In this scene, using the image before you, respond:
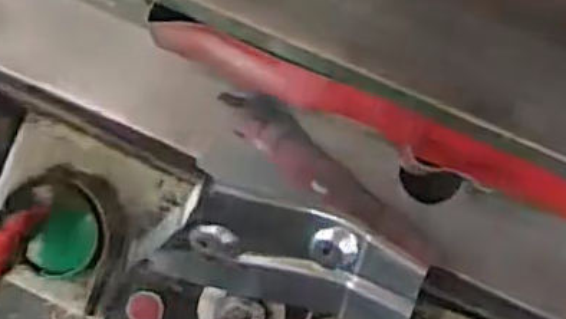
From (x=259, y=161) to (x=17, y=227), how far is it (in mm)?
171

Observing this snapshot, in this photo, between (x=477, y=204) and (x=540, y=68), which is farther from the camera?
(x=477, y=204)

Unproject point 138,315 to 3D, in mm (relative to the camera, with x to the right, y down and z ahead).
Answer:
(-112, 122, 653)

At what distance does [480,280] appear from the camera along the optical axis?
62.6 cm

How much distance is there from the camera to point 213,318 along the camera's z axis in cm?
65.5

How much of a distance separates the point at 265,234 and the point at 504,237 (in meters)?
0.182

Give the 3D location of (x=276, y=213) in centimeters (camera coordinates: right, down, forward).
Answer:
(-0.5, 3.9, 61.0)

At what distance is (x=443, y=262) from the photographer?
629 millimetres

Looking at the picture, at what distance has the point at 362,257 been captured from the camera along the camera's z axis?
0.610 m

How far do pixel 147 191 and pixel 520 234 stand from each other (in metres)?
0.291

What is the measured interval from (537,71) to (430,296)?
21.2 cm

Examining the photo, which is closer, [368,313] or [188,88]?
[368,313]

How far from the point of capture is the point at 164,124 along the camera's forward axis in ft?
2.485

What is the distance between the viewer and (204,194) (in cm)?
60.1

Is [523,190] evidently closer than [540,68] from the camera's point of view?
No

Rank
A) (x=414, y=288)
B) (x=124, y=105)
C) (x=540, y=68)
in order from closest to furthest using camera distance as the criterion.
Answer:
1. (x=540, y=68)
2. (x=414, y=288)
3. (x=124, y=105)

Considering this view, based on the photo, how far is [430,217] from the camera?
2.067ft

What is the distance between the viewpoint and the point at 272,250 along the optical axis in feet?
2.038

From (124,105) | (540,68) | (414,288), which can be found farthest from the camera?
(124,105)

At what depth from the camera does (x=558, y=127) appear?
0.526 m

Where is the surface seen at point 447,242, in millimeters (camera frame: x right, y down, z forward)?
(125, 63, 629)

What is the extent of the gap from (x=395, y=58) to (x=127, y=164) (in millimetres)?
237

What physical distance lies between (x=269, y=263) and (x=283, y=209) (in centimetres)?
4.8
